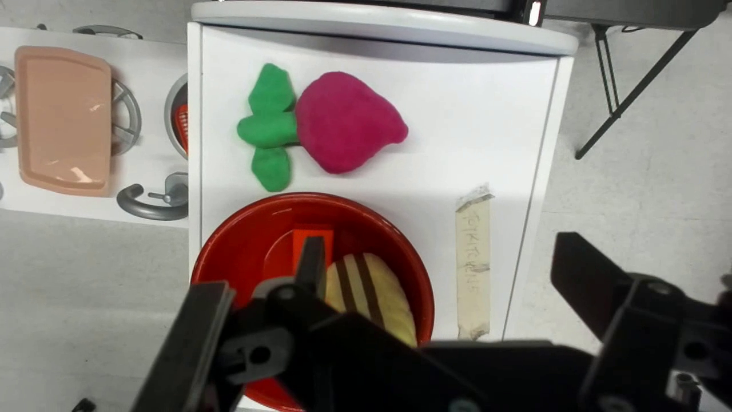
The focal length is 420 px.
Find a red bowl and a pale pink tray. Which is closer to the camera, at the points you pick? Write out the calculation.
Red bowl: pixel (245, 256), depth ≈ 29.6 cm
Pale pink tray: pixel (62, 76), depth ≈ 64.0 cm
Compare the depths: 29.6 < 64.0
Closer to the camera: red bowl
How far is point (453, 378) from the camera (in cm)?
7.5
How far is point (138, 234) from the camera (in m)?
1.23
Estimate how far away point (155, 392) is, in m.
0.08
